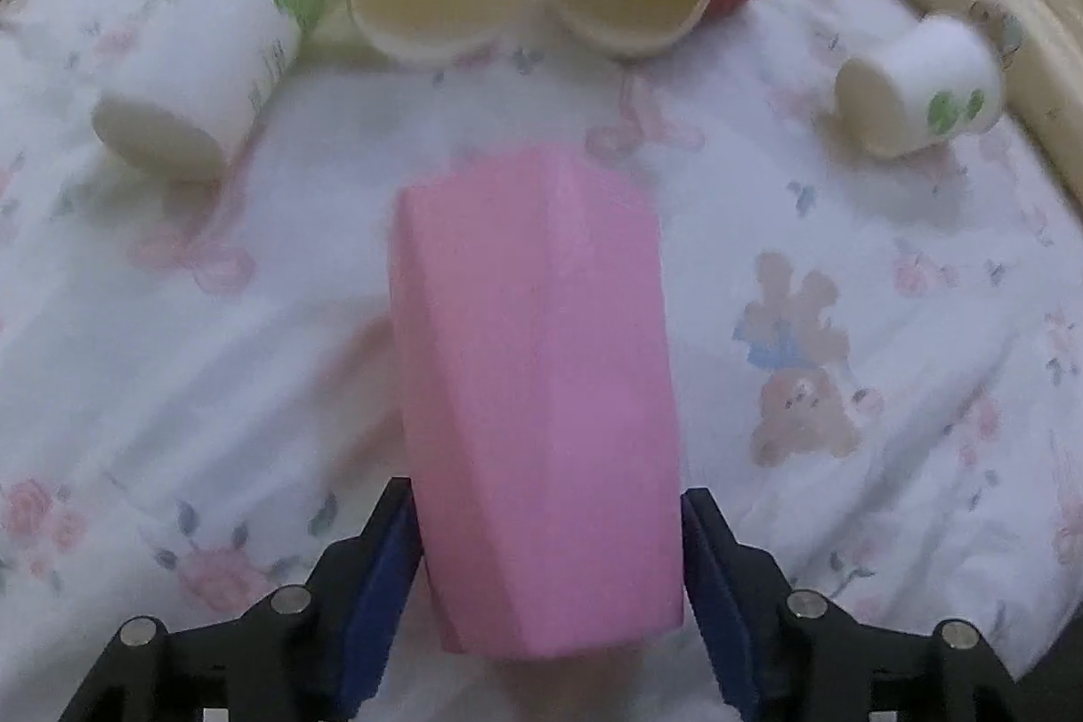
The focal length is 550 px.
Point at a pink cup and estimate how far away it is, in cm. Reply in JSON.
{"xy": [537, 401], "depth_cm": 9.6}
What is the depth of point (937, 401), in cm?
18.1
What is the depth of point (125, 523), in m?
0.109
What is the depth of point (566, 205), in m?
0.101
